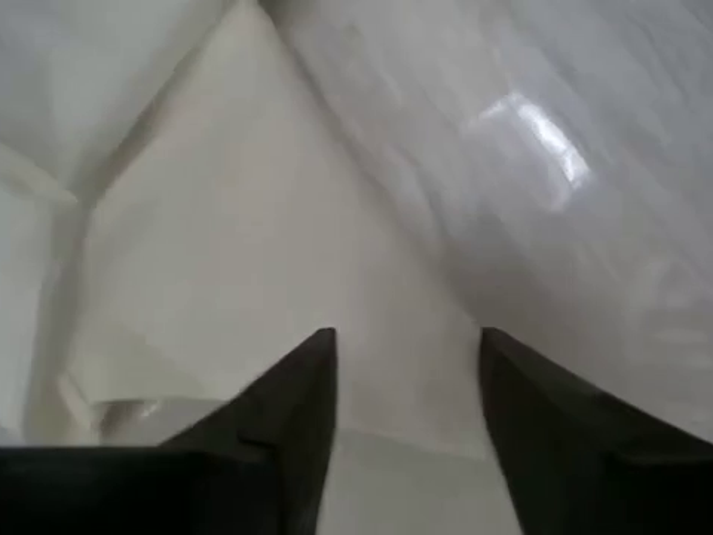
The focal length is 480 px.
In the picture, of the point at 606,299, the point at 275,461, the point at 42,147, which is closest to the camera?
the point at 275,461

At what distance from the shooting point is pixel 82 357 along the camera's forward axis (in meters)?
0.172

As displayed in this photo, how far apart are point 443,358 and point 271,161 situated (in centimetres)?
7.8

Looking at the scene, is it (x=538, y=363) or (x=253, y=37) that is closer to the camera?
(x=538, y=363)

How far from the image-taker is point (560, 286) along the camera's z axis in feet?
0.404

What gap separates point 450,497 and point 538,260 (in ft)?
0.237

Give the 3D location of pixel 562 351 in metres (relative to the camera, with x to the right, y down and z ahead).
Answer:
(0.053, 0.022, 0.124)

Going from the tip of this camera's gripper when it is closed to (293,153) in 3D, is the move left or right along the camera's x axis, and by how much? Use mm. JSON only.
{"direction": "left", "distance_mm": 30}

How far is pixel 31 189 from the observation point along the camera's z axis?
0.563 feet

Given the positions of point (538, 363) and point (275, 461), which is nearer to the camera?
point (275, 461)

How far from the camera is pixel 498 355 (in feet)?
0.298

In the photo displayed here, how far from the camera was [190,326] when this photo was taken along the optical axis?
15.8 centimetres

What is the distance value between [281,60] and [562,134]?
0.083 m

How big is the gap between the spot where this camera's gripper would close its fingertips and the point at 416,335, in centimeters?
2.8

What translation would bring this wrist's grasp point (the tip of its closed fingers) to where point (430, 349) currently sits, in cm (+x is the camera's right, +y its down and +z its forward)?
(0.9, 0.4, 2.6)

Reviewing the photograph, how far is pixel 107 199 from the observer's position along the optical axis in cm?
16.5

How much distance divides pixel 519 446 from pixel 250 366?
9.3cm

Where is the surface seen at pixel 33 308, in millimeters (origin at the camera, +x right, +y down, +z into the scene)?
(-116, 15, 172)

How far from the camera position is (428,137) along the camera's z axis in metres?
0.132

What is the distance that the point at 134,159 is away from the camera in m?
0.162

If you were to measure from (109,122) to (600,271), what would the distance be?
0.520ft

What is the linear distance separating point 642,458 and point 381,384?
8.9 centimetres

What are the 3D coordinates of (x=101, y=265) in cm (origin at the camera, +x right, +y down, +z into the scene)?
(-8.9, -0.1, 16.8)

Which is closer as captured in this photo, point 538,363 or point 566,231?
point 538,363

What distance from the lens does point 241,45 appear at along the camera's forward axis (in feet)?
0.483

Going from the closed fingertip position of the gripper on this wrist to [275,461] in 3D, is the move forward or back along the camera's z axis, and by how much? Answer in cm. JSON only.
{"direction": "back", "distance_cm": 5.2}

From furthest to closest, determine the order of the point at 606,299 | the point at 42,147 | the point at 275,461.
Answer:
the point at 42,147, the point at 606,299, the point at 275,461
